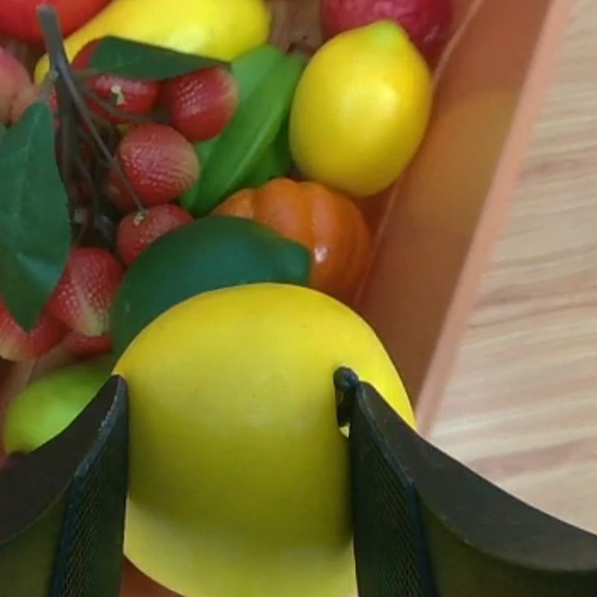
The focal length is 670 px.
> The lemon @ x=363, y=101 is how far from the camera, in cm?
The camera is 29.0 cm from the lemon @ x=363, y=101.
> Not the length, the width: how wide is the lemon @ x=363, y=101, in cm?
I'd say 6.1 cm.
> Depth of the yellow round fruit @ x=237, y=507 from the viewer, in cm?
Estimated at 13.0 cm.
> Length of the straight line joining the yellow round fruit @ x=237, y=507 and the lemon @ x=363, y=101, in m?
The distance is about 0.213 m.
